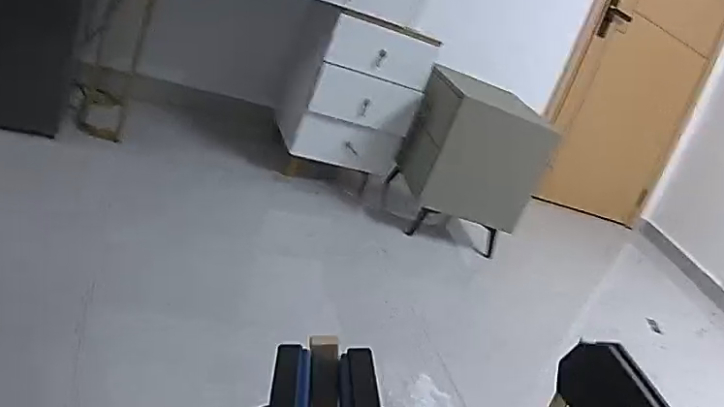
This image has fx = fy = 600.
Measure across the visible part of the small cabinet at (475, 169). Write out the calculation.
Physical size ~ 44.4 cm
Endpoints: (404, 141), (533, 193)
Apparent size = sqrt((533 - 404)**2 + (193 - 141)**2) = 139 px
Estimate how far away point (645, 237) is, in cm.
291.9
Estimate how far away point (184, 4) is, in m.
1.973
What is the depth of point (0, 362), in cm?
86.4
